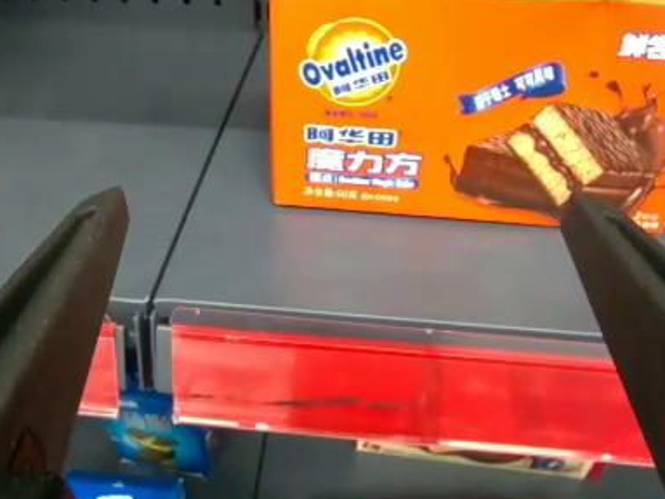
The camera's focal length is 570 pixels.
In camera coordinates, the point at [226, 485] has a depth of 61.2 cm.
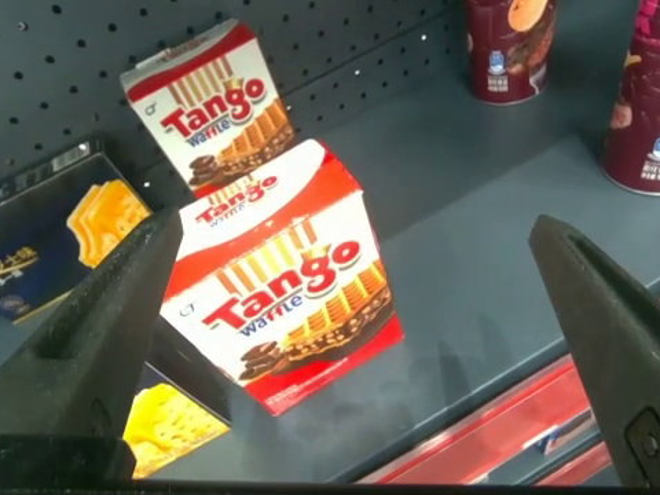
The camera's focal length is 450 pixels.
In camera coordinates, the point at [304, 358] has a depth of 25.2 cm.
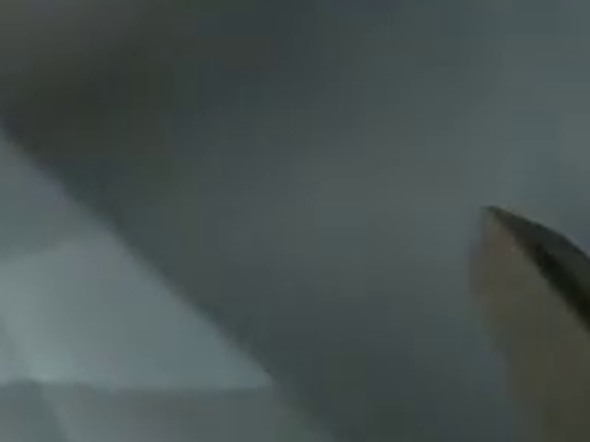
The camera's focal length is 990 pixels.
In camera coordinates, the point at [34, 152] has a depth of 20.3 cm.
